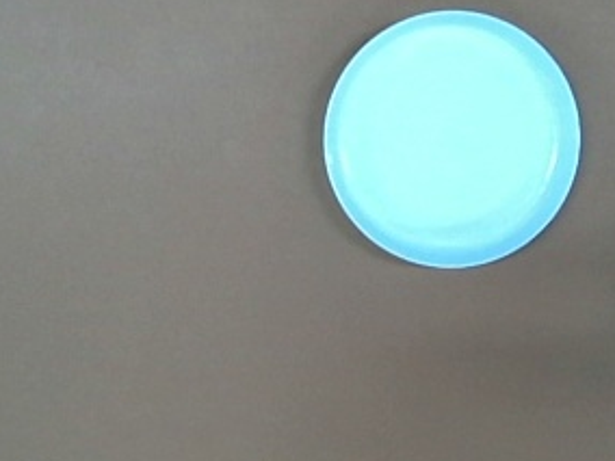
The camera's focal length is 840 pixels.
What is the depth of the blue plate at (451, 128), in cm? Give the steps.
True size ~ 18.6 cm
Opposite edges: (451, 11), (451, 267)
Size in pixels = 267 - 11 = 256 px
Depth = focal length * true size / size in pixels = 840 * 18.6 / 256 = 61.0 cm
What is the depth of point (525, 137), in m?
0.621
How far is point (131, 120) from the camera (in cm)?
61.8
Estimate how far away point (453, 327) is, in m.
0.638
